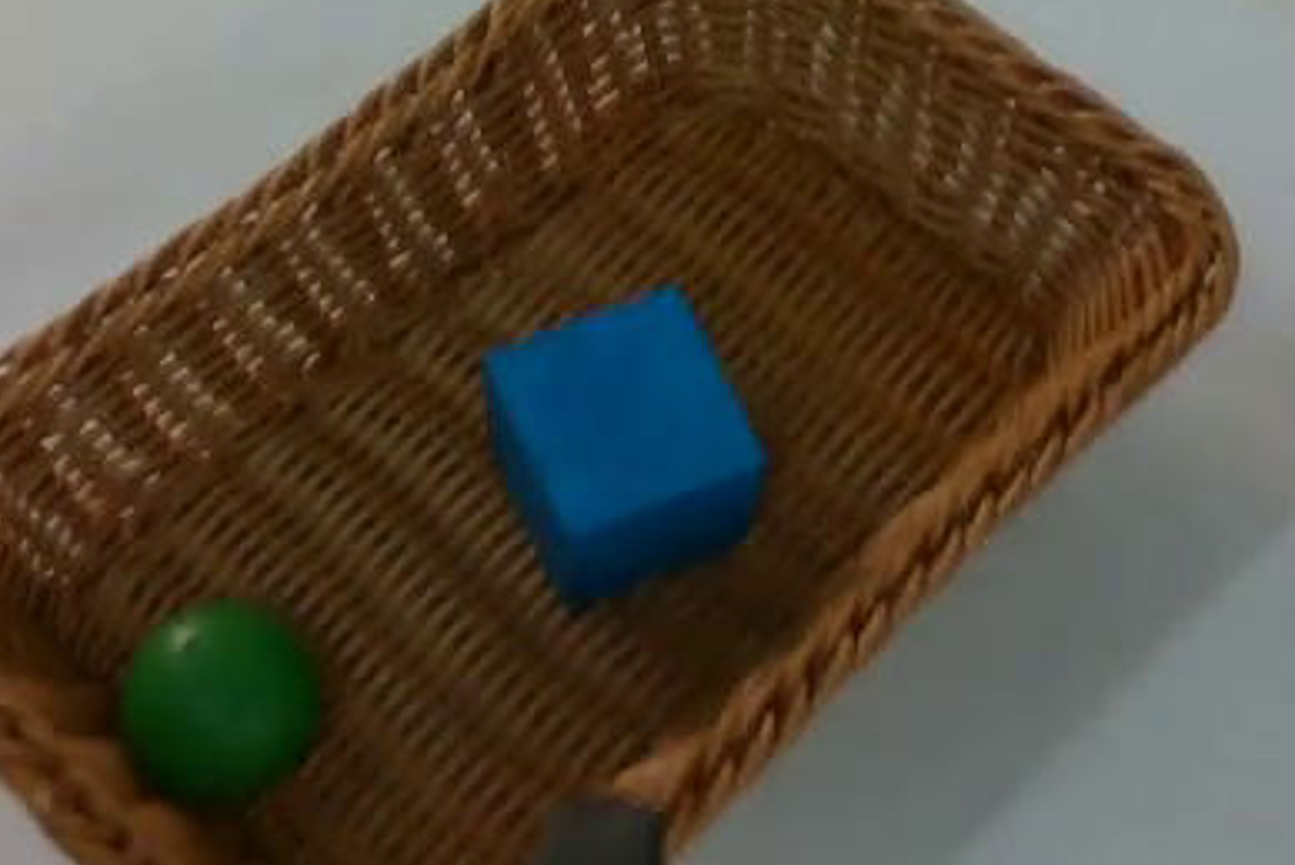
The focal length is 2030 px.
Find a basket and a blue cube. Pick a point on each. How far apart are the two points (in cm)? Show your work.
Basket: at (1039, 402), depth ≈ 47.6 cm
Blue cube: at (625, 435), depth ≈ 48.1 cm
Difference in the image plane ≈ 9.7 cm
Depth difference = 48.1 - 47.6 = 0.5 cm
Total distance = sqrt(difference in the image plane^2 + depth difference^2) = sqrt(9.7^2 + 0.5^2) = 9.7 cm
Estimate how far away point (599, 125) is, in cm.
57.8
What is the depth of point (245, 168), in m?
0.590
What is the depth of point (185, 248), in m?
0.502
